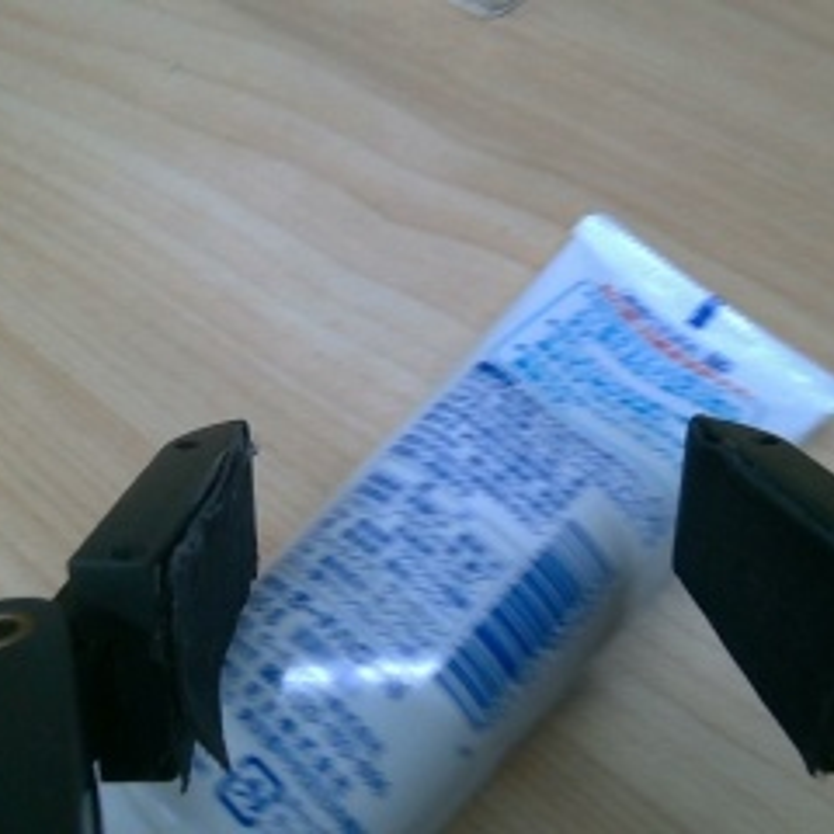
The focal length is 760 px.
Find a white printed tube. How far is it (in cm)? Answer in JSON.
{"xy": [429, 616], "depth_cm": 11.7}
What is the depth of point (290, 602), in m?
0.105
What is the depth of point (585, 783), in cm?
12.4
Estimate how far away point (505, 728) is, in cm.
11.9
